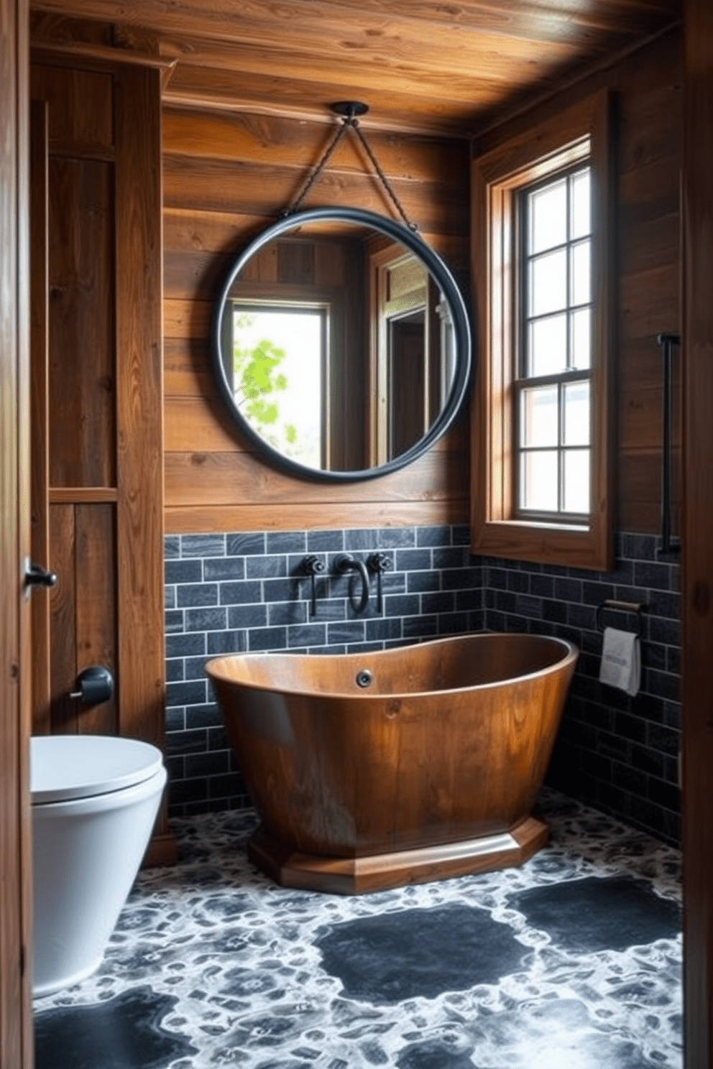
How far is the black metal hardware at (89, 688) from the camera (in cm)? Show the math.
Endpoints: (69, 694), (113, 694)
Physical size: about 13.6 cm
Size in the image = 113 - 69 = 44 px
Focal length: about 1040 px
Depth = focal length * physical size / size in the image = 1040 * 13.6 / 44 = 321.5 cm
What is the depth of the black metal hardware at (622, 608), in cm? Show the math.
Endpoints: (596, 613), (642, 620)
Physical size: about 15.3 cm
Size in the image = sqrt((642 - 596)^2 + (620 - 613)^2) = 47 px
Depth = focal length * physical size / size in the image = 1040 * 15.3 / 47 = 338.6 cm
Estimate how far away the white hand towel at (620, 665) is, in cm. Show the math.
Endpoints: (624, 630), (618, 688)
Physical size: about 19.1 cm
Size in the image = sqrt((624 - 618)^2 + (688 - 630)^2) = 58 px
Depth = focal length * physical size / size in the image = 1040 * 19.1 / 58 = 342.5 cm
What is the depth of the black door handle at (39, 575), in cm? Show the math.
Endpoints: (24, 577), (58, 577)
Physical size: about 5.3 cm
Size in the image = 58 - 24 = 34 px
Depth = focal length * physical size / size in the image = 1040 * 5.3 / 34 = 162.1 cm
